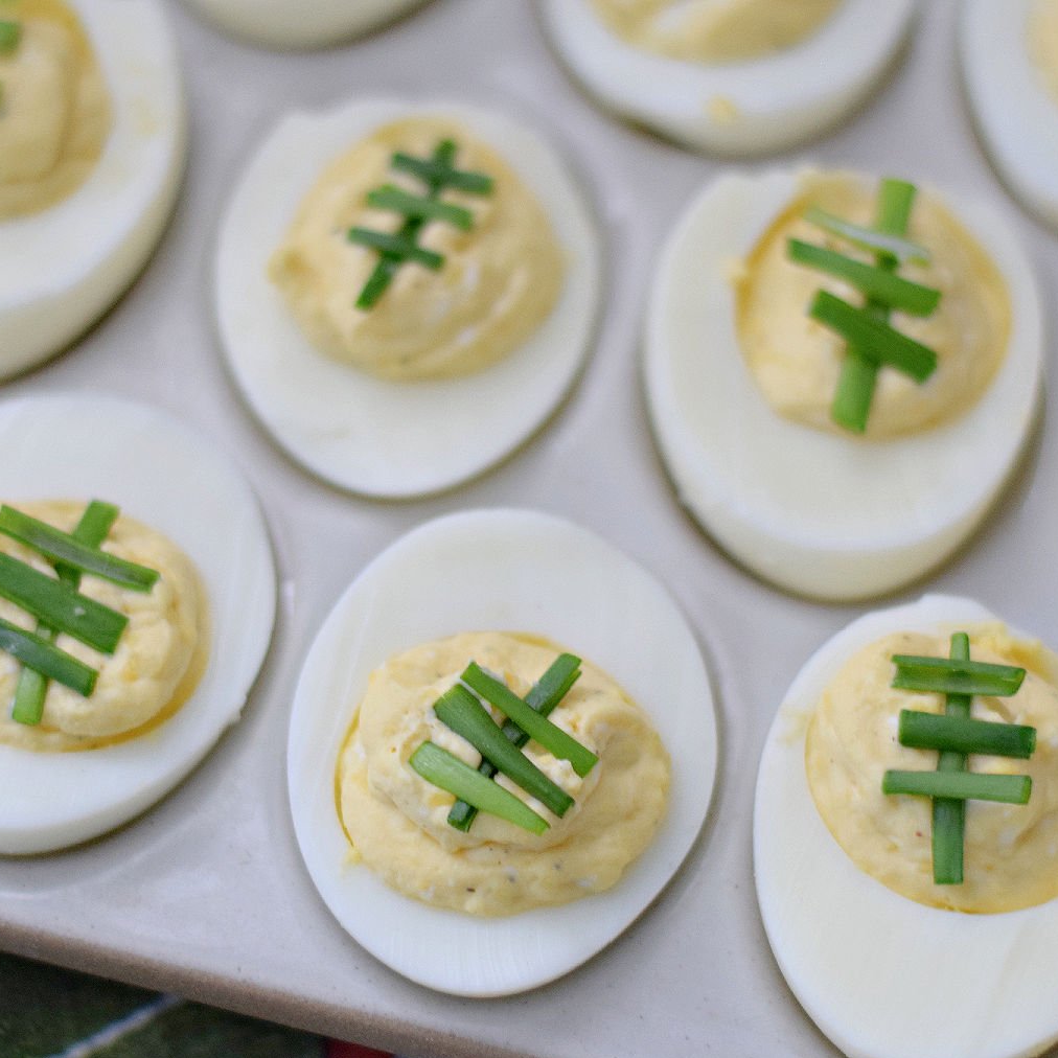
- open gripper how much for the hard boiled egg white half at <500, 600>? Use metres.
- Roughly 0.044 m
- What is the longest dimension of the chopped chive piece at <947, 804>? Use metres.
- Roughly 0.024 m
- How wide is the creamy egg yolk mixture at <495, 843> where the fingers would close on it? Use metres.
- Roughly 0.033 m
